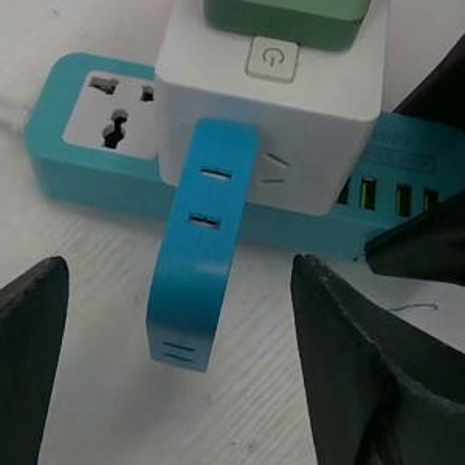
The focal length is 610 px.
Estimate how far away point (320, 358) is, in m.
0.11
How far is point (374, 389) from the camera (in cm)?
7.9
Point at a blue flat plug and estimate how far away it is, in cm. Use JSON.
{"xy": [202, 233], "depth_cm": 14.3}
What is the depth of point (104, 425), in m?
0.23
